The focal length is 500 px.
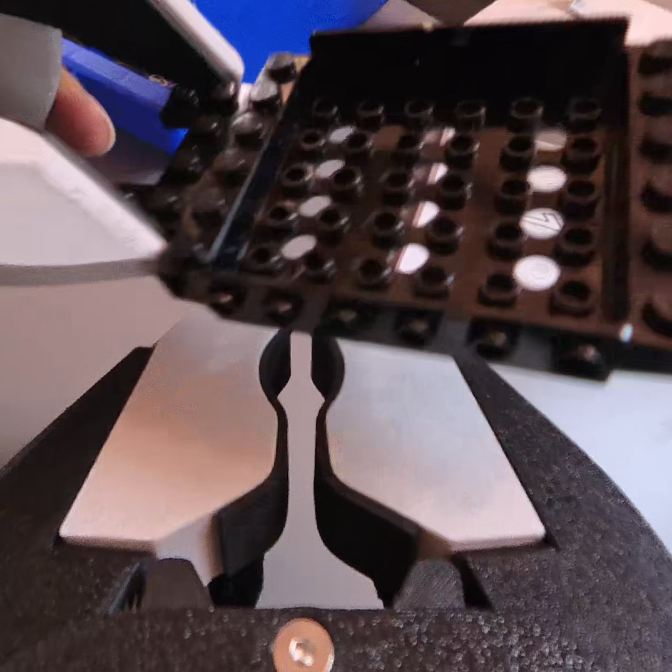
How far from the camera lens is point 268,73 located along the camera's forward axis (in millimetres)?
84

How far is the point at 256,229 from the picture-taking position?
0.07m

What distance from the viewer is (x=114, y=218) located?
6.5cm

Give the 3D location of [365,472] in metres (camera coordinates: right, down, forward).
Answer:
(0.004, 0.019, 0.074)

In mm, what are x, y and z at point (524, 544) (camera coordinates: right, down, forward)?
(23, 26, 67)

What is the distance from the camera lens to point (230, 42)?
0.21 m

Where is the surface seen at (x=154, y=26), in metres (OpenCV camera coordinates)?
(-0.030, -0.052, 0.078)

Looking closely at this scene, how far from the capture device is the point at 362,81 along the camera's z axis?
0.08m

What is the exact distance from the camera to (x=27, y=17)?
0.258ft

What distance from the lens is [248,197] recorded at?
0.07 metres

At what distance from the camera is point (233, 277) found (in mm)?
64

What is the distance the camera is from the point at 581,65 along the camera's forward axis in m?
0.07

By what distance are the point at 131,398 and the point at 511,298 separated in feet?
0.20
